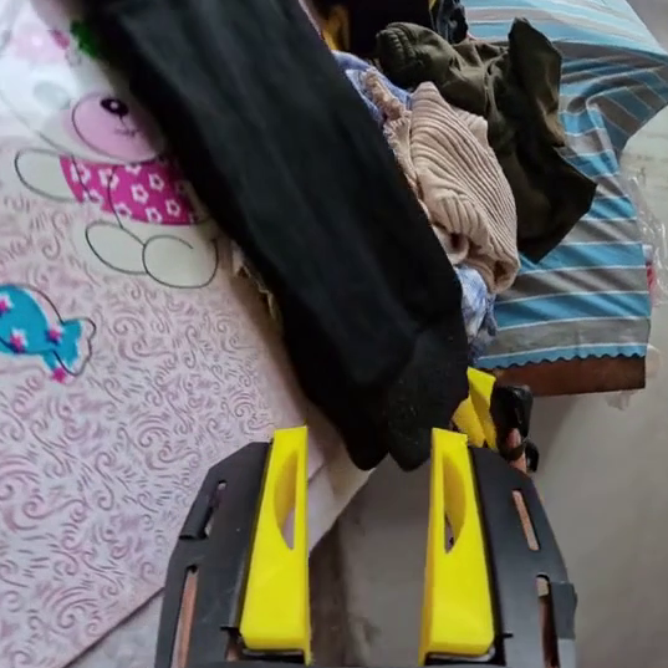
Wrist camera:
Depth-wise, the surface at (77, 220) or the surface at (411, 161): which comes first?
The surface at (77, 220), by the look of it.

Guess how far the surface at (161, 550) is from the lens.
About 87 mm.

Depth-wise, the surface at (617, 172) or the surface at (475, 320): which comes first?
The surface at (475, 320), I think.

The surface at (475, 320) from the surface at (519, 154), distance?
It comes to 478 mm.

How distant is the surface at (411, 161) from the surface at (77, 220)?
Somewhere around 296 mm.

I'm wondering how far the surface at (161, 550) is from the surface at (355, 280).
They're about 155 mm apart.

